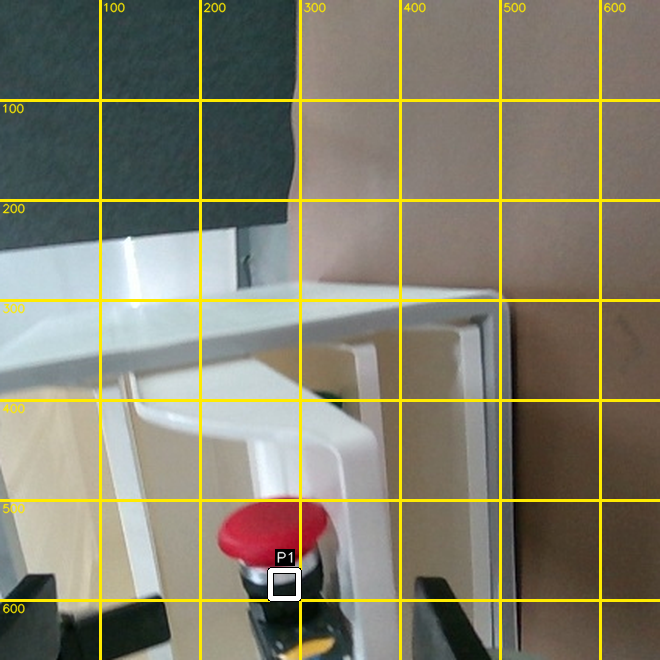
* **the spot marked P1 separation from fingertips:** 4.6 centimetres
